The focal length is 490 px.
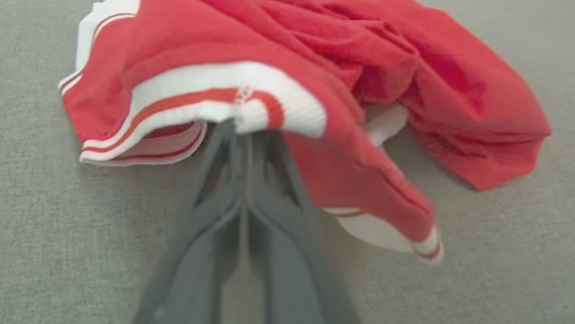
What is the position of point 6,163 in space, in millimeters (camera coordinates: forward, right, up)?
(230, -142, -1)

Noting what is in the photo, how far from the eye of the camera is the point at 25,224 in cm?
21.0

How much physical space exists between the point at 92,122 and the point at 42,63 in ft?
0.27

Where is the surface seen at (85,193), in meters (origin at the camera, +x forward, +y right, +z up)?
(0.228, -0.099, -0.016)

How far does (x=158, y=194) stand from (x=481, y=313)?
0.16 meters

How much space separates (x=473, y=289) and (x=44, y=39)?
1.010 ft

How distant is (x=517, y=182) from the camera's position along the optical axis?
1.000 feet

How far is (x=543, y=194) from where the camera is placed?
0.30 meters

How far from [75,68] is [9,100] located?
0.05m

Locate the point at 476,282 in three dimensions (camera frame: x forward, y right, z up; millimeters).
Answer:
(250, 92, -58)

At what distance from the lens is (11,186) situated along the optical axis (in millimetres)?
221

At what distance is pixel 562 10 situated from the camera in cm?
57.5

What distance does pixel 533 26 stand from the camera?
50.5 cm

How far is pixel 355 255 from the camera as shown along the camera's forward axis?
0.792ft

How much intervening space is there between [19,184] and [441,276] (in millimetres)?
211

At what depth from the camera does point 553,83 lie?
1.338 feet

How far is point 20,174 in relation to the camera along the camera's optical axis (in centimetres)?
22.7
